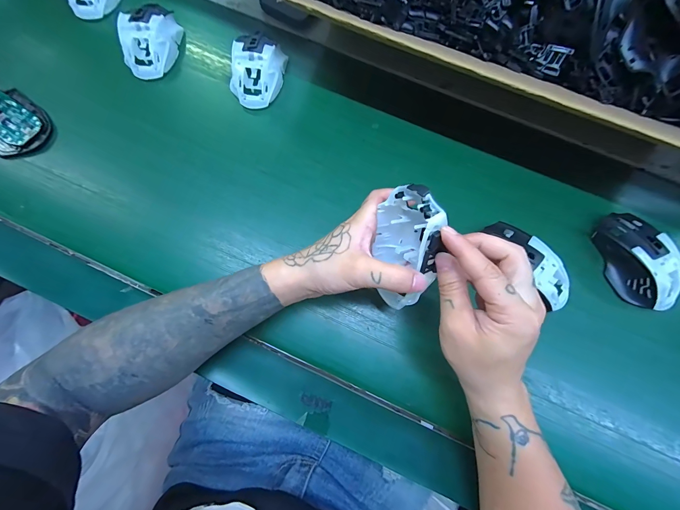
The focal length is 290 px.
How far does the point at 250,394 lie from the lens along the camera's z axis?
0.961ft

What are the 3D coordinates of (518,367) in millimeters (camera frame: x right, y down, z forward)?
(130, 82, 209)

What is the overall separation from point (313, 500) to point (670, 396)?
0.421 meters

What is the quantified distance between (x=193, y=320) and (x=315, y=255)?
118 mm

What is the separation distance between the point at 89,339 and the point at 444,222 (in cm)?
30.0

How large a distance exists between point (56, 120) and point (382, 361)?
50.5 cm

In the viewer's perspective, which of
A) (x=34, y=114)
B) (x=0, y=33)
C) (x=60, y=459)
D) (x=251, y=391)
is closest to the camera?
(x=60, y=459)

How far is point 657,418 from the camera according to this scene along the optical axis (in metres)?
0.301

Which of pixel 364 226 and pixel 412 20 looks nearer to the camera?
pixel 364 226

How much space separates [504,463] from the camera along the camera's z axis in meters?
0.223

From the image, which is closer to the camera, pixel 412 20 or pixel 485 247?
pixel 485 247

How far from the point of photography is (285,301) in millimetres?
259

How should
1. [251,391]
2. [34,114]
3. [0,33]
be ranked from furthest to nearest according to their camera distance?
[0,33], [34,114], [251,391]

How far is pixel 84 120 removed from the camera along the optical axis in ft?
1.206

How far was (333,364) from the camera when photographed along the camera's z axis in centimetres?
30.9

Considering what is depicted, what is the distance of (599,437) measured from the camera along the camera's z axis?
295mm

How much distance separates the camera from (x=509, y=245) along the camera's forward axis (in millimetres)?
217

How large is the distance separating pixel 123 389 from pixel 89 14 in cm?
51.4

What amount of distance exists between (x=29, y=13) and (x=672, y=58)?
32.56 inches

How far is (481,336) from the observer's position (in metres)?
0.208

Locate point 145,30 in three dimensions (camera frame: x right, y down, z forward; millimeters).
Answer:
(-255, -294, 374)

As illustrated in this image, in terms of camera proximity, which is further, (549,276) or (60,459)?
(549,276)

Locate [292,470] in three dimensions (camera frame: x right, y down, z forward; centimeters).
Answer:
(-6.1, 27.8, 37.0)
